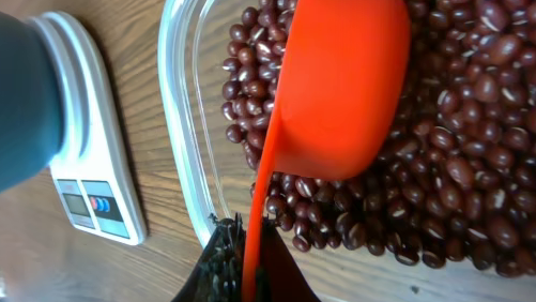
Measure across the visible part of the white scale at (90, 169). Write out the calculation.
Actual size ≈ 21.3 cm
Edge pixels: (51, 12), (107, 238)
Apparent size = √((107 - 51)² + (238 - 12)²) = 233 px
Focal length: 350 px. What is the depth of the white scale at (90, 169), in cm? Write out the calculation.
Distance = focal length · actual size / apparent size = 350 · 21.3 / 233 = 32.0 cm
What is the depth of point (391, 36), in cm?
8.9
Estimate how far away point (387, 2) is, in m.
0.091
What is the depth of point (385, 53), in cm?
8.8
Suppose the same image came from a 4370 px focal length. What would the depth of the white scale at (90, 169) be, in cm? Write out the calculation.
Distance = focal length · actual size / apparent size = 4370 · 21.3 / 233 = 399.5 cm
